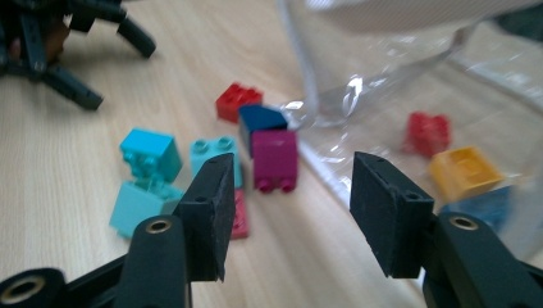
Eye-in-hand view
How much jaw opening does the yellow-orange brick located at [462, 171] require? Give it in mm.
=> 39
